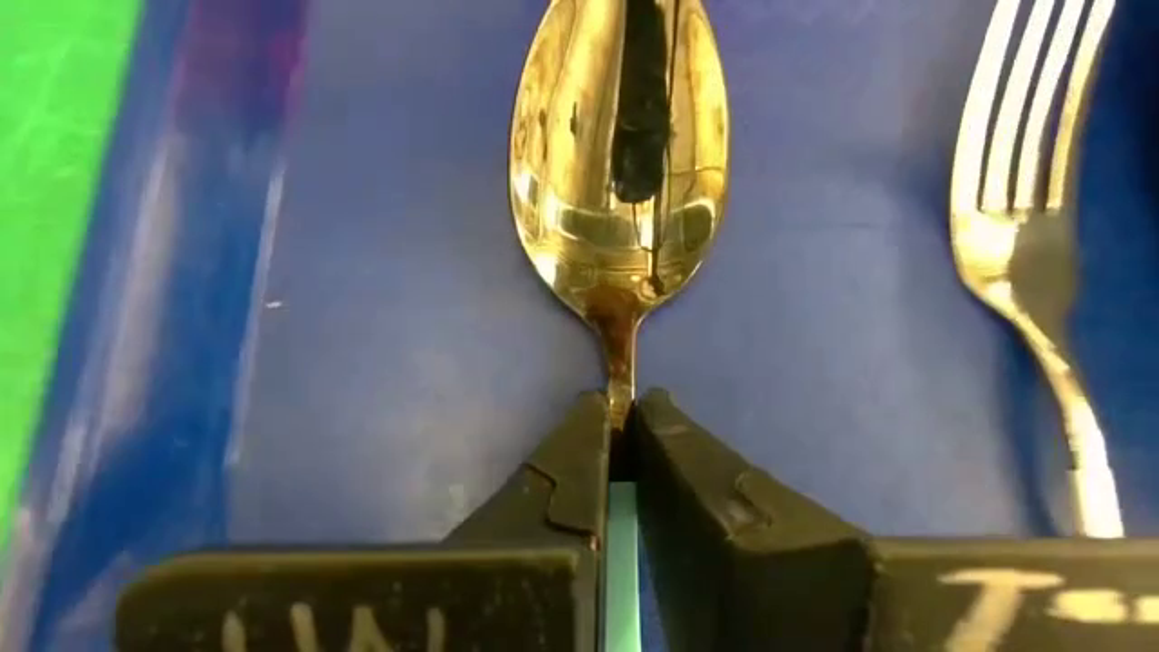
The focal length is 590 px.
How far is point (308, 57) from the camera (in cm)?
12.7
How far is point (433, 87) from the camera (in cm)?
12.6
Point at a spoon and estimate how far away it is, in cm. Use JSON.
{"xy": [622, 147], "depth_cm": 10.7}
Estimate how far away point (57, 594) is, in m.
0.092
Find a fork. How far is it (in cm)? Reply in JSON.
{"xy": [1033, 200], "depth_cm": 12.1}
